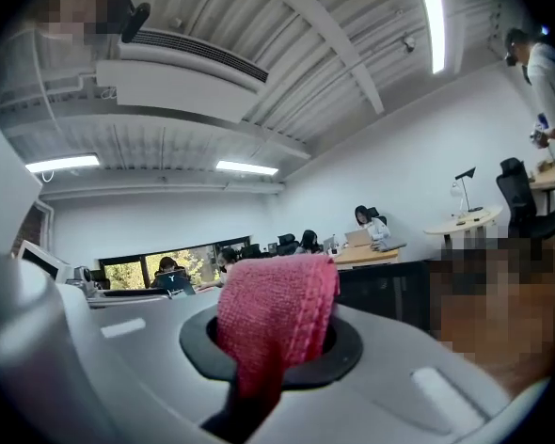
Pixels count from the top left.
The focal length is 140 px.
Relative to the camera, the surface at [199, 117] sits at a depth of 131.9 cm.
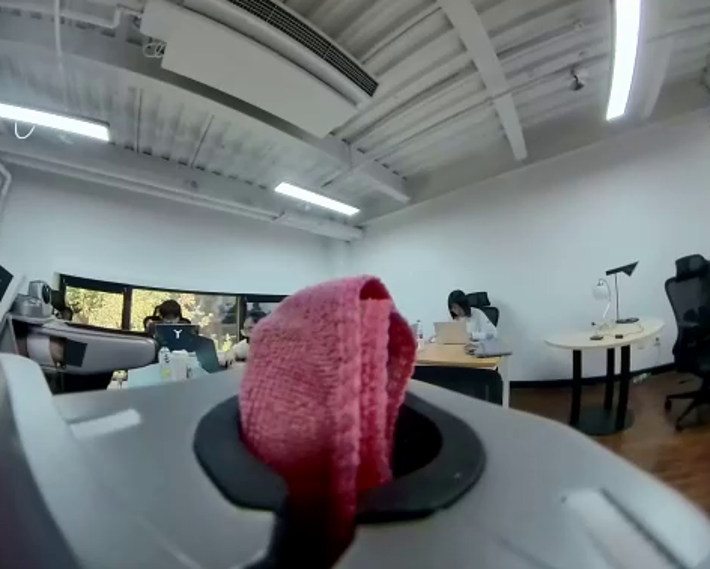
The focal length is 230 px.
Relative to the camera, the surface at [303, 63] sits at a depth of 99.8 cm.
